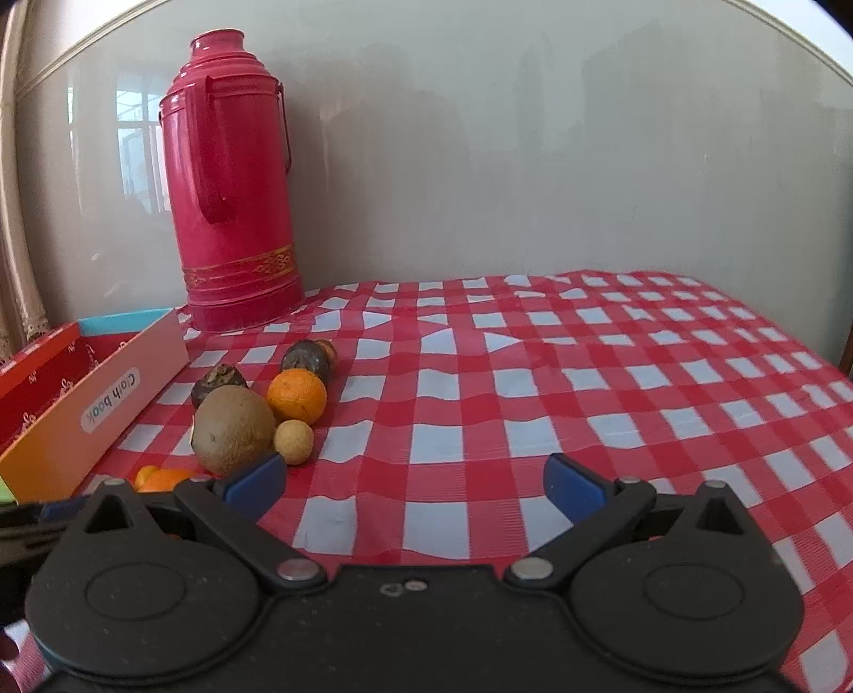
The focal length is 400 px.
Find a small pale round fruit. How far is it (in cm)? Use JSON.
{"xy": [294, 436], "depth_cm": 20.7}
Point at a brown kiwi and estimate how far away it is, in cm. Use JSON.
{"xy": [235, 424], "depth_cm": 19.1}
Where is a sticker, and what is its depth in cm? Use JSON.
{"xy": [102, 408], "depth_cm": 21.9}
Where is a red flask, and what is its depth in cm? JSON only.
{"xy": [223, 121], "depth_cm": 30.6}
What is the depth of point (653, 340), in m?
0.317
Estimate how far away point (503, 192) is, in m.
0.476
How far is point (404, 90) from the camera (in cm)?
42.0
